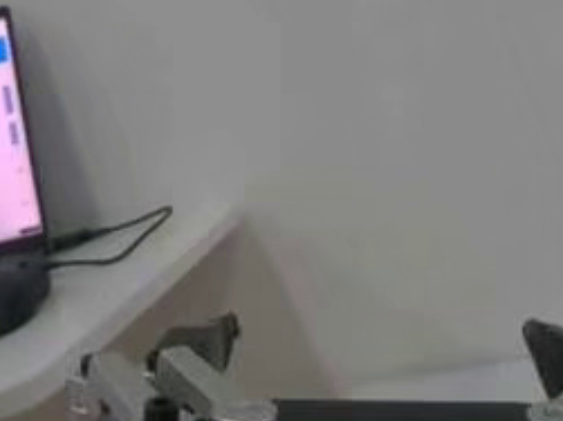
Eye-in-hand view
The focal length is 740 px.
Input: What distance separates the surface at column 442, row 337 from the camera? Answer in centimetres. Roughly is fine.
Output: 70cm
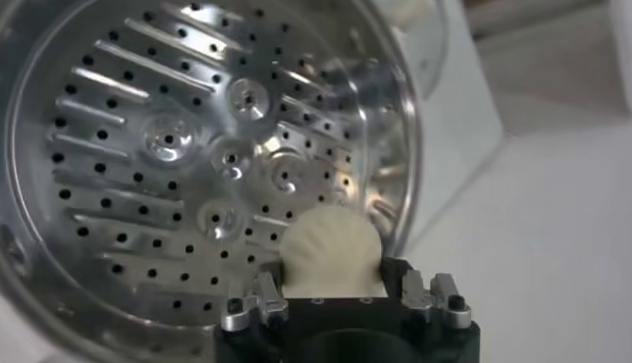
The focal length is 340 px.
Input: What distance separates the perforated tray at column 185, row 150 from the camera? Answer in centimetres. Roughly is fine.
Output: 27cm
